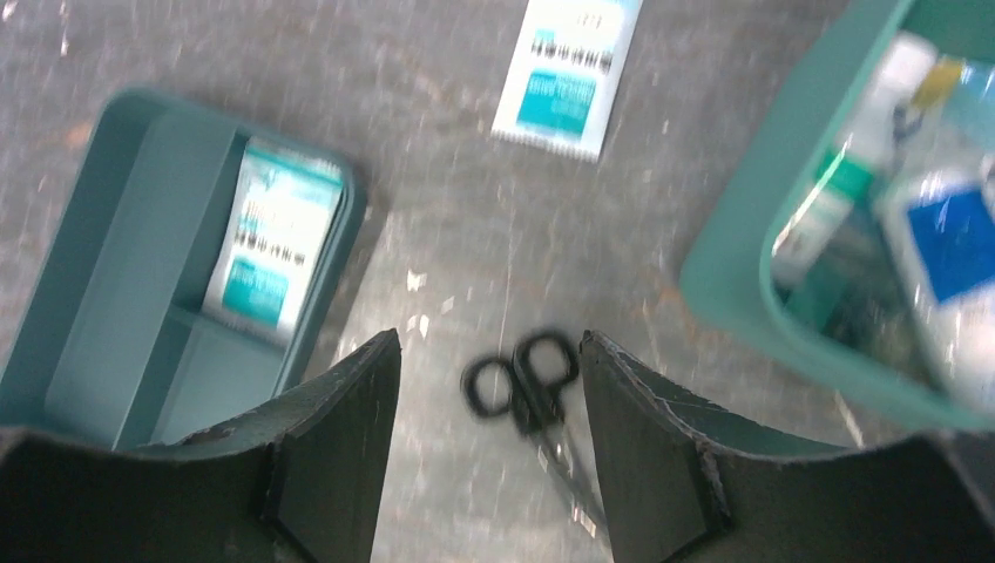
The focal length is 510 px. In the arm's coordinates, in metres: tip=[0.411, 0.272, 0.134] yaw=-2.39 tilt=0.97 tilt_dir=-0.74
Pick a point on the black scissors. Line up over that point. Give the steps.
Black scissors: at (533, 405)
Where the gripper would land: (518, 331)
Error right in the image ≈ 0.008 m
Error up in the image ≈ -0.037 m
Image right, in the arm's axes = (cos(yaw), sin(yaw)) = (cos(-2.39), sin(-2.39)) = (-0.731, -0.683)
Image up, in the arm's axes = (-sin(yaw), cos(yaw)) = (0.683, -0.731)
Move = error right × image right + error up × image up = 0.008 × (-0.731, -0.683) + (-0.037) × (0.683, -0.731) = (-0.031, 0.022) m
Target = tip + move = (0.411, 0.272) + (-0.031, 0.022) = (0.380, 0.294) m
Distance to move = √((-0.031)² + 0.022²) = 0.038 m
Lined up before moving (within 0.02 m)? 0.038 ≥ 0.02, so no
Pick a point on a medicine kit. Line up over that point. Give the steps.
Medicine kit: at (212, 219)
Where the gripper would land: (518, 331)
Error right in the image ≈ -0.166 m
Error up in the image ≈ 0.062 m
Image right, in the arm's axes = (cos(yaw), sin(yaw)) = (cos(-2.39), sin(-2.39)) = (-0.731, -0.683)
Image up, in the arm's axes = (-sin(yaw), cos(yaw)) = (0.683, -0.731)
Move = error right × image right + error up × image up = -0.166 × (-0.731, -0.683) + 0.062 × (0.683, -0.731) = (0.164, 0.068) m
Target = tip + move = (0.411, 0.272) + (0.164, 0.068) = (0.575, 0.340) m
Distance to move = √(0.164² + 0.068²) = 0.178 m
Lined up before moving (within 0.02 m)? 0.178 ≥ 0.02, so no
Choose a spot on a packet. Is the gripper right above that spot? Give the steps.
Packet: at (575, 38)
Where the gripper would land: (518, 331)
Error right in the image ≈ 0.032 m
Error up in the image ≈ 0.156 m
Image right, in the arm's axes = (cos(yaw), sin(yaw)) = (cos(-2.39), sin(-2.39)) = (-0.731, -0.683)
Image up, in the arm's axes = (-sin(yaw), cos(yaw)) = (0.683, -0.731)
Move = error right × image right + error up × image up = 0.032 × (-0.731, -0.683) + 0.156 × (0.683, -0.731) = (0.083, -0.136) m
Target = tip + move = (0.411, 0.272) + (0.083, -0.136) = (0.494, 0.136) m
Distance to move = √(0.083² + (-0.136)²) = 0.159 m
Lined up (within 0.02 m)? 0.159 ≥ 0.02, so no
